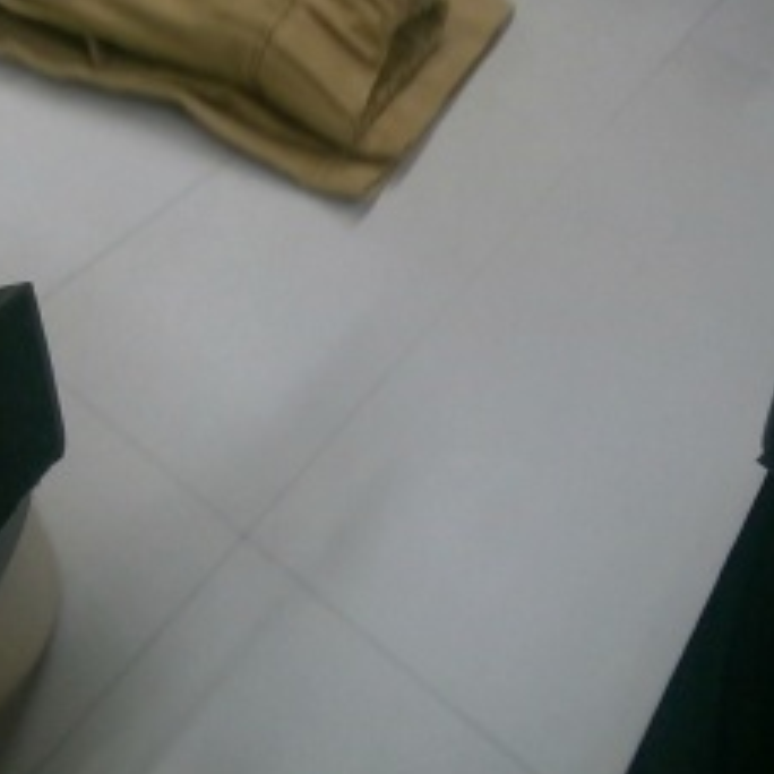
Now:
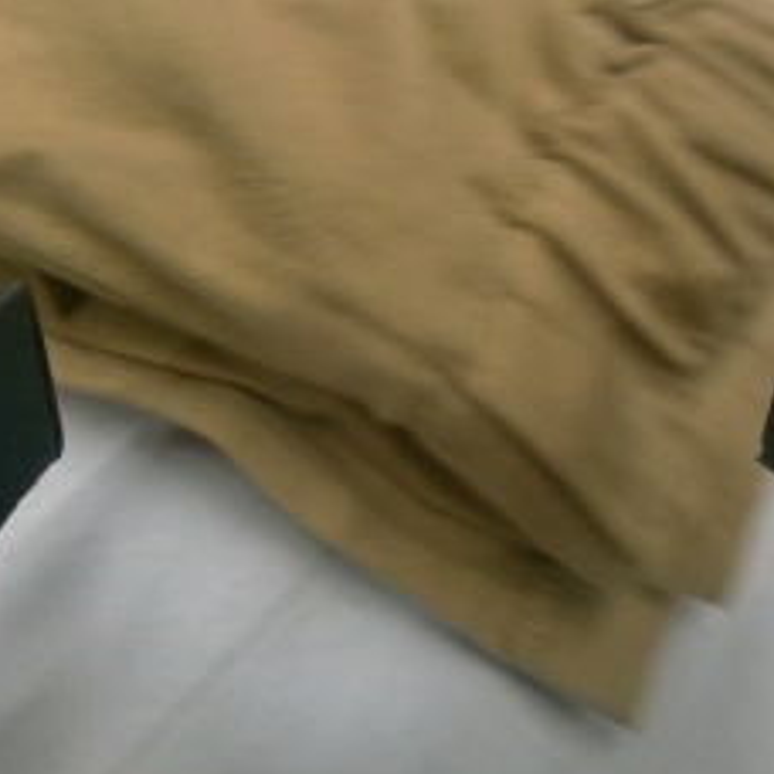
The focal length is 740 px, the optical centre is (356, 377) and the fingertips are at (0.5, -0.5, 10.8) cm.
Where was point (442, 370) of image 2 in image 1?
[264, 36]
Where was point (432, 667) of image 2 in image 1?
[277, 193]
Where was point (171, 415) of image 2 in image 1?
[155, 89]
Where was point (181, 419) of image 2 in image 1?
[162, 94]
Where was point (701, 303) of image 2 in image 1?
[373, 32]
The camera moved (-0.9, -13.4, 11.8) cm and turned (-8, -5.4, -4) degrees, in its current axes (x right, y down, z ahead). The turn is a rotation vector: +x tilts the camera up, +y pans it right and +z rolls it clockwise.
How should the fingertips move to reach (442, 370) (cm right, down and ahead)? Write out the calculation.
Same point in image 1: (264, 36)
Lens distortion: small
Corrected for the turn = (264, 36) rotated by (8, 5.4, 4) degrees = (359, -100)
Disparity in y = -100 - 370 = -470 px
Pixels from centre = -100 - 377 = -477 px
Depth = (focal length · move down - pixels from centre · move ahead) / disparity = (740 · (-13.4) - (-477) · 11.8) / (-470) = (-9916 - (-5628.6)) / (-470) = -4287.4 / (-470) = 9.1 cm
Right of the camera = (x - centre x) · depth / focal length = (442 - 356) · 9.1 / 740 = 1.1 cm
Down from the camera = (y - centre y) · depth / focal length = (370 - 377) · 9.1 / 740 = -0.1 cm
From the fingertips = (right, down, depth) - fingertips = (1.1, -0.1, 9.1) - (0.5, -0.5, 10.8) = (0.6, 0.4, -1.7) cm
Between the fingers? yes
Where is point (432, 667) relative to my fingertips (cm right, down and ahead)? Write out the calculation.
Same point in image 1: (277, 193)
Lens distortion: small
Corrected for the turn = (277, 193) rotated by (8, 5.4, 4) degrees = (362, 77)
Disparity in y = 77 - 667 = -590 px
Pixels from centre = 77 - 377 = -300 px
Depth = (focal length · move down - pixels from centre · move ahead) / disparity = (740 · (-13.4) - (-300) · 11.8) / (-590) = (-9916 - (-3540)) / (-590) = -6376 / (-590) = 10.8 cm
Right of the camera = (x - centre x) · depth / focal length = (432 - 356) · 10.8 / 740 = 1.1 cm
Down from the camera = (y - centre y) · depth / focal length = (667 - 377) · 10.8 / 740 = 4.2 cm
From the fingertips = (right, down, depth) - fingertips = (1.1, 4.2, 10.8) - (0.5, -0.5, 10.8) = (0.6, 4.7, 0.0) cm
Between the fingers? no
